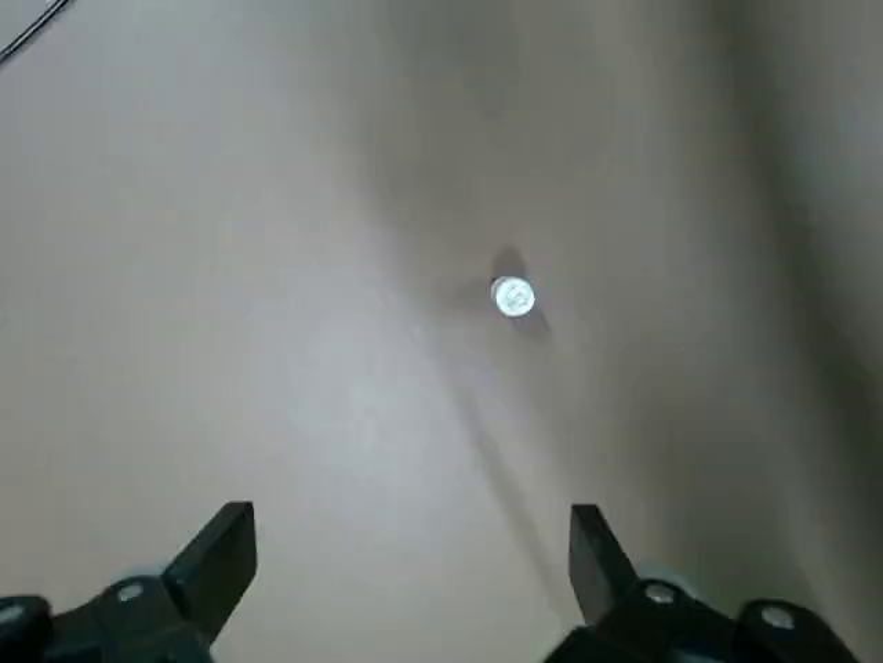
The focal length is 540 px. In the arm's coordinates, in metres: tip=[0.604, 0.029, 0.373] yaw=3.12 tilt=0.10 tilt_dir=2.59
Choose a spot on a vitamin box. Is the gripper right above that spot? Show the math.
Vitamin box: at (512, 299)
Going straight down, the gripper lands at: (408, 323)
Offset right in the picture: about 0.091 m
Offset up in the picture: about 0.028 m
Picture right, in the arm's axes = (cos(yaw), sin(yaw)) = (cos(3.12), sin(3.12)) = (-1.000, 0.022)
Picture up, in the arm's axes = (-sin(yaw), cos(yaw)) = (-0.022, -1.000)
Move = offset right * picture right + offset up * picture up = 0.091 * (-1.000, 0.022) + 0.028 * (-0.022, -1.000) = (-0.092, -0.026) m
New position = tip + move = (0.604, 0.029) + (-0.092, -0.026) = (0.512, 0.003) m
Distance to move = sqrt((-0.092)^2 + (-0.026)^2) = 0.096 m
Lined up (within 0.02 m)? 0.096 >= 0.02, so no
